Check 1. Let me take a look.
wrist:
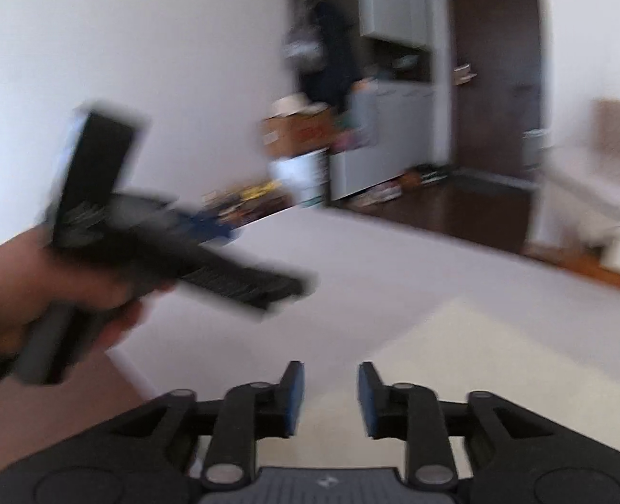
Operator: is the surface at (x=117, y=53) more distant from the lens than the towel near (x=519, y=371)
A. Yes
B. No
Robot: A
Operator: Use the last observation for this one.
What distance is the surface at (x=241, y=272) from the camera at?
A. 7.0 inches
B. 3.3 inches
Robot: A
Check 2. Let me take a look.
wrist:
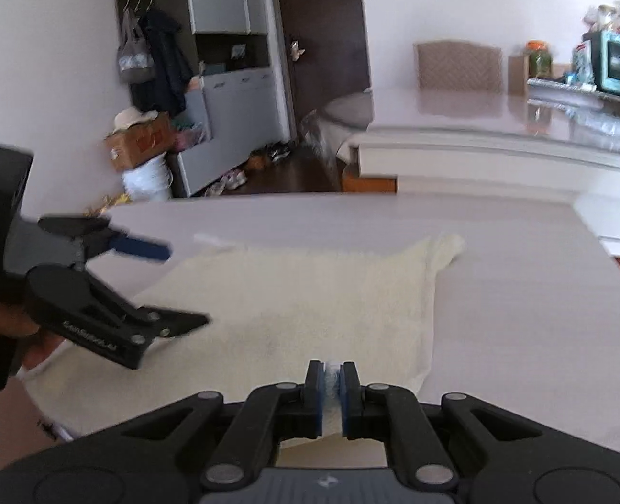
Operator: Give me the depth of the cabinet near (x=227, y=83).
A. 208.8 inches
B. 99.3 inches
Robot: B
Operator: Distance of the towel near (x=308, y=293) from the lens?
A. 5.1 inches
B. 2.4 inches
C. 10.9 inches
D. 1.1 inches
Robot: C
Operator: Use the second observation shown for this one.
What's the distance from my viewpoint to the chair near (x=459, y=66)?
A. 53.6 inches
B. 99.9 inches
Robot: A
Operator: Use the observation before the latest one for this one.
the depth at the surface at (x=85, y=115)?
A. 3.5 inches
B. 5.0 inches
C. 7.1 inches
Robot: B
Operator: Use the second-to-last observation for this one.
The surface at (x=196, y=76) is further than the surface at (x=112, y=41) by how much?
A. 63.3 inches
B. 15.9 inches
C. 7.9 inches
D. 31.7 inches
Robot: B
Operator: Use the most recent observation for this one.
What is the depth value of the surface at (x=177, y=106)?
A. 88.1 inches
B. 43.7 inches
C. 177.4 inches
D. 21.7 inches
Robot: A
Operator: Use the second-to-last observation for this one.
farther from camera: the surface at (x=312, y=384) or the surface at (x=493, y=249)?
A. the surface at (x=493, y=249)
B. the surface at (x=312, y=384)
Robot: A
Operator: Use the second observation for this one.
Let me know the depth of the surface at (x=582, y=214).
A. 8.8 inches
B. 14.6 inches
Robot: B
